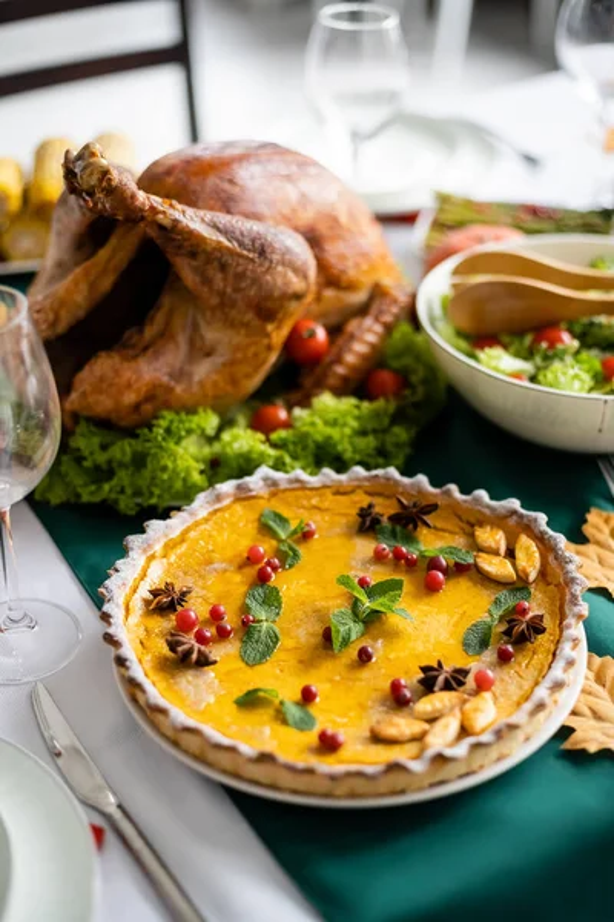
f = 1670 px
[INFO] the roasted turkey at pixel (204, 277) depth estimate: 113.8 cm
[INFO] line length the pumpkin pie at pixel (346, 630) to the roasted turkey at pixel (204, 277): 30.0 cm
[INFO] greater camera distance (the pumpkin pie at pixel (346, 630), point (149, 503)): Point (149, 503)
